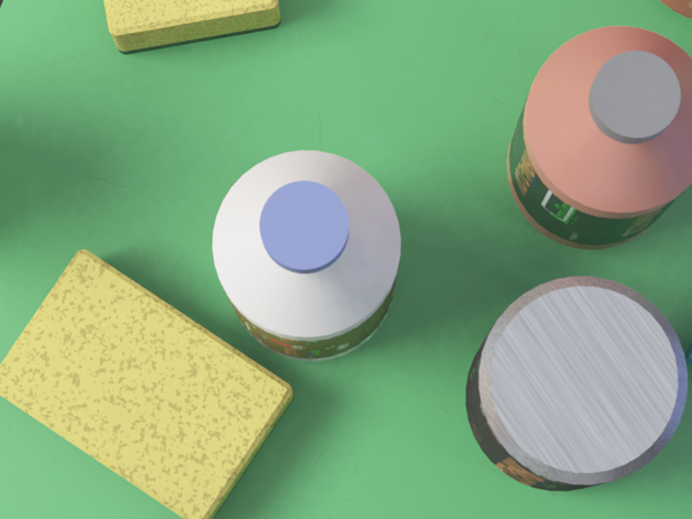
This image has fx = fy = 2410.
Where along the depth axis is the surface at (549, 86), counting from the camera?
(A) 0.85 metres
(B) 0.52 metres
(A) 0.85 metres
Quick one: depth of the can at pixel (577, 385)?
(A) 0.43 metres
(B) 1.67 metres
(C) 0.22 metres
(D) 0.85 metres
(D) 0.85 metres
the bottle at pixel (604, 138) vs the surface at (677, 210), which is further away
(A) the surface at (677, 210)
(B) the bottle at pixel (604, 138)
(A) the surface at (677, 210)
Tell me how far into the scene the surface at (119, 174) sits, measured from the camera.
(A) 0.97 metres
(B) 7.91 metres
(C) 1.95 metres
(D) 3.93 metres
(A) 0.97 metres
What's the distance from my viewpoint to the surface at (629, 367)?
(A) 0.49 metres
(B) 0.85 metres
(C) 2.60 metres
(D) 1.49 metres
(B) 0.85 metres
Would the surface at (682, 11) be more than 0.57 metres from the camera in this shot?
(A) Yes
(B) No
(A) Yes
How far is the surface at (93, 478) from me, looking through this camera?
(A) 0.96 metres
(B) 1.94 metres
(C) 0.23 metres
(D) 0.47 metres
(A) 0.96 metres
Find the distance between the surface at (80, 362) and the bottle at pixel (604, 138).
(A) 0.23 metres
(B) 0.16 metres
(A) 0.23 metres
